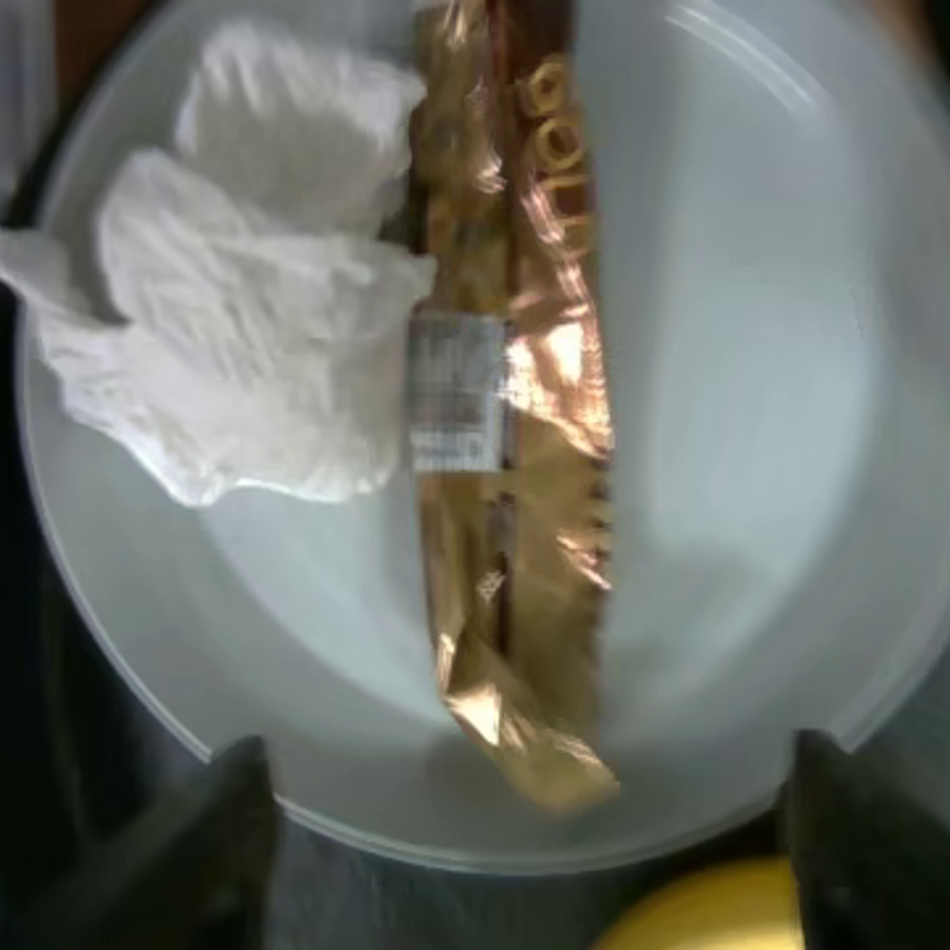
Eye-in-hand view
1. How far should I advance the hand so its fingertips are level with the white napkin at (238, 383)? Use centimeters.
5.6 cm
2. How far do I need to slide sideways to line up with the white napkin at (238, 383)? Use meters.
left: 0.046 m
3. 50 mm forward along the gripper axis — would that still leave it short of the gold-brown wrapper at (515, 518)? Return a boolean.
true
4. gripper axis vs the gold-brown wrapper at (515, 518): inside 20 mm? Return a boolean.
true
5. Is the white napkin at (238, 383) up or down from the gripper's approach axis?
up
